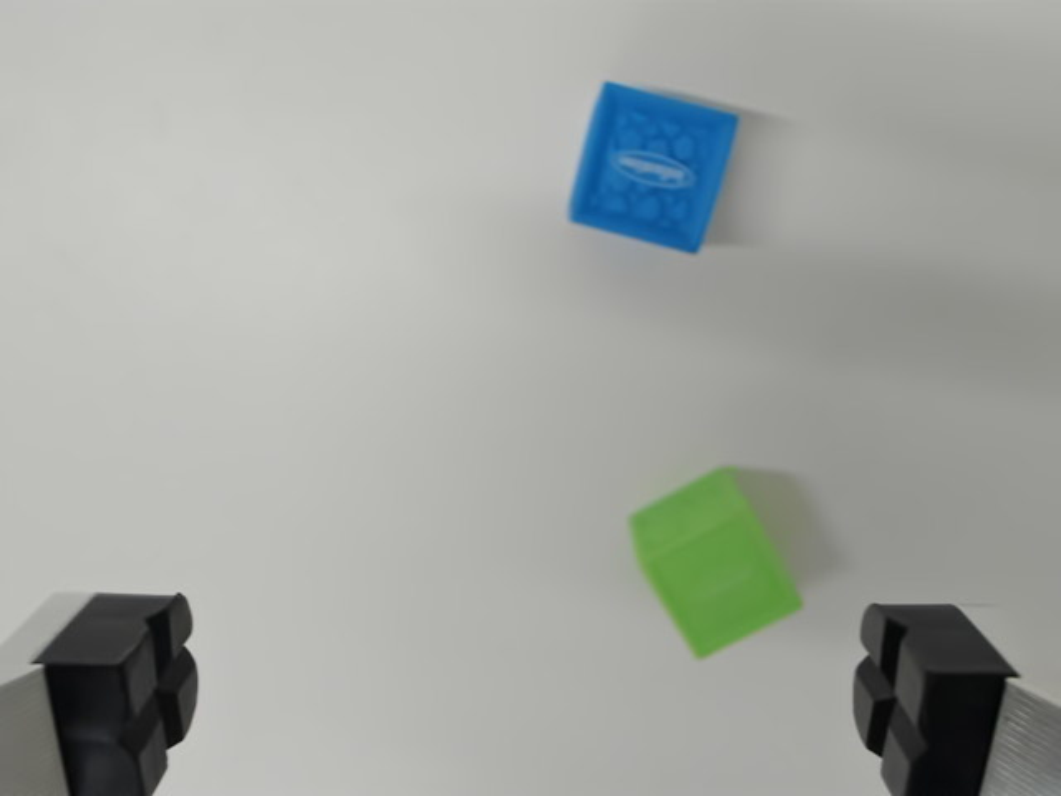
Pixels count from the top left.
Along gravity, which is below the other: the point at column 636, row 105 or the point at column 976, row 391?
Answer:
The point at column 976, row 391.
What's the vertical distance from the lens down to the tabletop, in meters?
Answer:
0.392 m.
